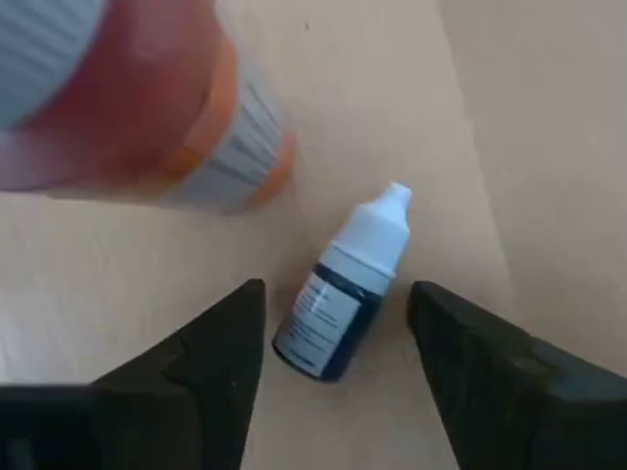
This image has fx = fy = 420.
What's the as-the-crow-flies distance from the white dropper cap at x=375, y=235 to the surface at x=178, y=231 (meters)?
0.052m
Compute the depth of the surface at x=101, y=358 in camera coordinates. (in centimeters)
11.5cm
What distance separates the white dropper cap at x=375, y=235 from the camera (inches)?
3.9in
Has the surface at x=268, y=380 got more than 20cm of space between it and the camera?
Nope
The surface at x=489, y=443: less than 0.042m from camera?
Nope
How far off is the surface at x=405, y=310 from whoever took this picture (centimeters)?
10.8cm
